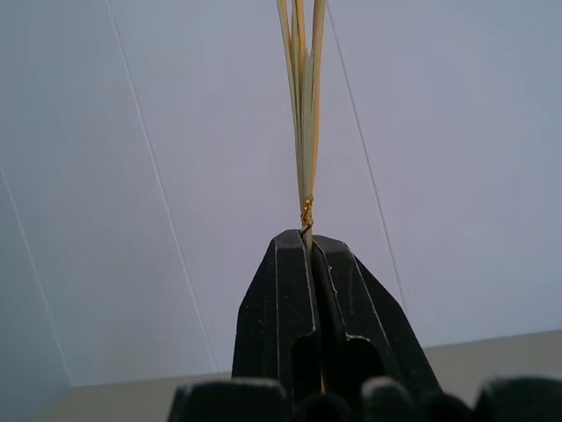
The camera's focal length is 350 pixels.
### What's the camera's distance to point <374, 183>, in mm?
~581 millimetres

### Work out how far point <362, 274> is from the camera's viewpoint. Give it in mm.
~72 millimetres

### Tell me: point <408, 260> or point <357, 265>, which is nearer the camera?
Point <357, 265>

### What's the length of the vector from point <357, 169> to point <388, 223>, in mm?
~105 millimetres

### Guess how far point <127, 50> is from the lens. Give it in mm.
~659 millimetres

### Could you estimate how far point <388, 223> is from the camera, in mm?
~584 millimetres

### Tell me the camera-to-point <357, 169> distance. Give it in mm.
~584 millimetres

